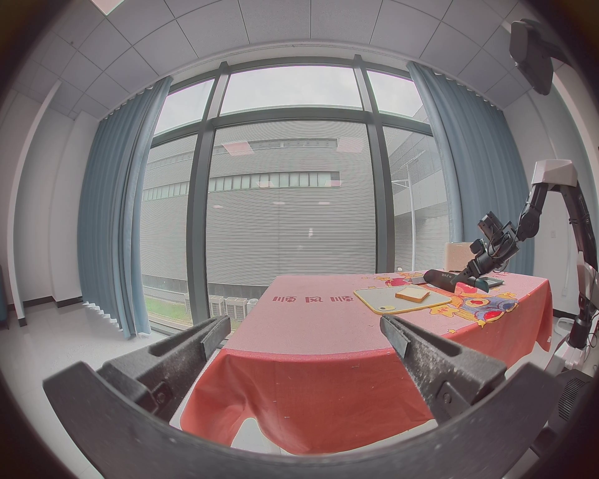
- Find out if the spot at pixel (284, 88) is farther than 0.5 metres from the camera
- Yep.
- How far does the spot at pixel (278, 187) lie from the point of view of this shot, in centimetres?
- Approx. 121.6 centimetres.
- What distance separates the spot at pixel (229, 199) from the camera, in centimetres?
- Approx. 122.5 centimetres.
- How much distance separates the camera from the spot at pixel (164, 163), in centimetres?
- Approx. 118.8 centimetres.
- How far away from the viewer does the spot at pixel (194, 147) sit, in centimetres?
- Approx. 117.9 centimetres.
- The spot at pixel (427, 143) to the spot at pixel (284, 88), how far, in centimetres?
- Approx. 145.2 centimetres.
